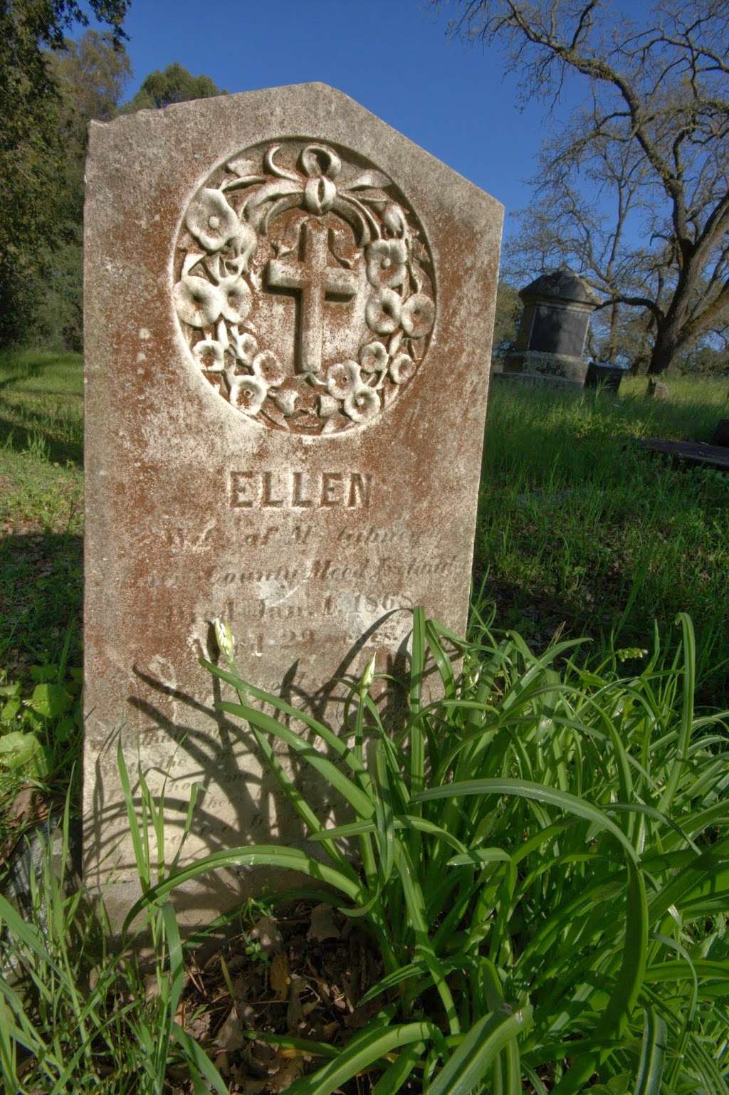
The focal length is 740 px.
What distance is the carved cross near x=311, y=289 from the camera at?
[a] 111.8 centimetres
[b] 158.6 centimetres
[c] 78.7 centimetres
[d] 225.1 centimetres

[c]

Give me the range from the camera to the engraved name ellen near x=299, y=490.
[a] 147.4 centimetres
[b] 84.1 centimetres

[b]

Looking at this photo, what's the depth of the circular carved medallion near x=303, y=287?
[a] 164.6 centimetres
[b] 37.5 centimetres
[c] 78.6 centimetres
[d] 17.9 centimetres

[c]

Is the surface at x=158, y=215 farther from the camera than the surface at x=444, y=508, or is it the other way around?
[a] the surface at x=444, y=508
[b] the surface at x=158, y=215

[a]

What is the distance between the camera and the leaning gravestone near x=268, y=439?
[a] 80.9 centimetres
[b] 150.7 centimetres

[a]

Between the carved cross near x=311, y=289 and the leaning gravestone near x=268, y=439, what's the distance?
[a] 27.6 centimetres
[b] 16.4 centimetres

[b]

